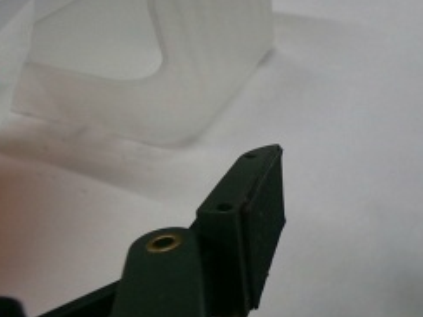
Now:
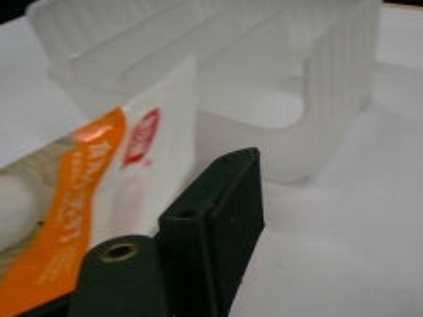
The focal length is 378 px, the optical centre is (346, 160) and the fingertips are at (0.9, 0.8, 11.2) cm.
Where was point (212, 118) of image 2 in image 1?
[45, 69]
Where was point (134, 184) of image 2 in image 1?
out of view
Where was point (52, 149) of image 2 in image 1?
out of view
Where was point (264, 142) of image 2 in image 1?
[120, 97]
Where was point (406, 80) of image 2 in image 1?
[314, 32]
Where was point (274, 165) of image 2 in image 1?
[141, 124]
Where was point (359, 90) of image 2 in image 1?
[253, 41]
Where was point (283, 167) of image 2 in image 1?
[151, 125]
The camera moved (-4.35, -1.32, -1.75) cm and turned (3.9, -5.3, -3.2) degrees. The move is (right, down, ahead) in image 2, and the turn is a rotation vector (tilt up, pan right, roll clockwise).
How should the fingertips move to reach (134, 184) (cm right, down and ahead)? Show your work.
Same point in image 1: out of view, so can't triangulate
Depth by eye ≈ 18.1 cm
Right of the camera ≈ -10.3 cm
Down from the camera ≈ 1.2 cm
Offset = (right, down, depth) - fingertips = (-10.3, 1.2, 18.1) - (0.9, 0.8, 11.2) = (-11.2, 0.4, 6.9) cm
Is that point where the fingertips would close? no
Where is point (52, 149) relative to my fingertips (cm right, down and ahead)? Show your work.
Same point in image 1: out of view, so can't triangulate
Depth by eye ≈ 22.2 cm
Right of the camera ≈ -17.5 cm
Down from the camera ≈ -0.6 cm
Offset = (right, down, depth) - fingertips = (-17.5, -0.6, 22.2) - (0.9, 0.8, 11.2) = (-18.4, -1.4, 11.0) cm
Is that point where the fingertips would close? no
